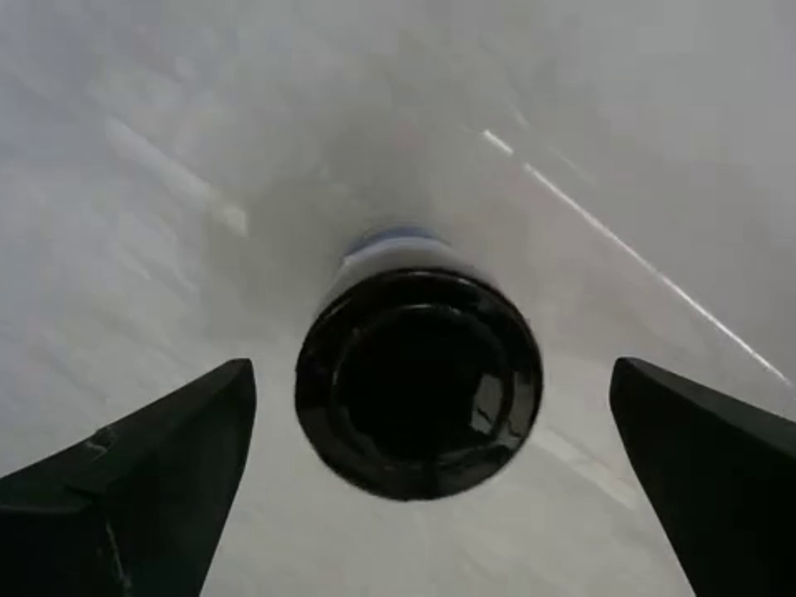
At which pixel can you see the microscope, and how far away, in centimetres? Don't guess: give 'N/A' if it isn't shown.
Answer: N/A
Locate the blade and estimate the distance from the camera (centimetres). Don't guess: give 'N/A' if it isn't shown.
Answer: N/A
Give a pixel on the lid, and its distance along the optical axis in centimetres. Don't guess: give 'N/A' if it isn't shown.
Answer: (418, 382), 9 centimetres
